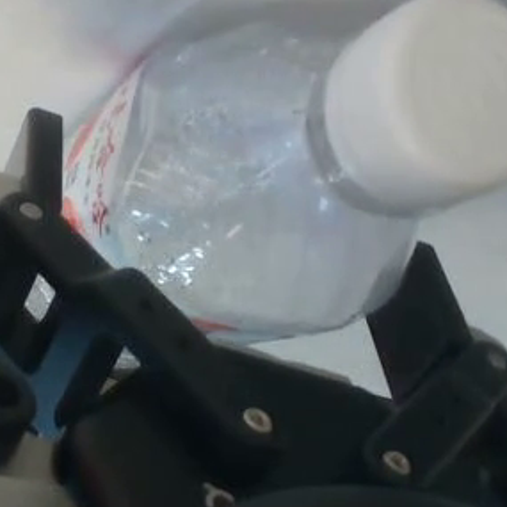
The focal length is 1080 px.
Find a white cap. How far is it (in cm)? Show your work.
Pixel: (438, 96)
Edge pixels: (392, 10), (482, 192)
Apparent size = sqrt((482 - 392)^2 + (192 - 10)^2) = 203 px
Real size ≈ 3.1 cm
Depth = focal length * real size / apparent size = 1080 * 3.1 / 203 = 16.5 cm
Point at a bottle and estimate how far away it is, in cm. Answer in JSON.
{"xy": [264, 168], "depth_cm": 19.8}
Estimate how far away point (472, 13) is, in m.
0.165
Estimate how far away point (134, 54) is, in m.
0.255
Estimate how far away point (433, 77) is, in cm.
16.3
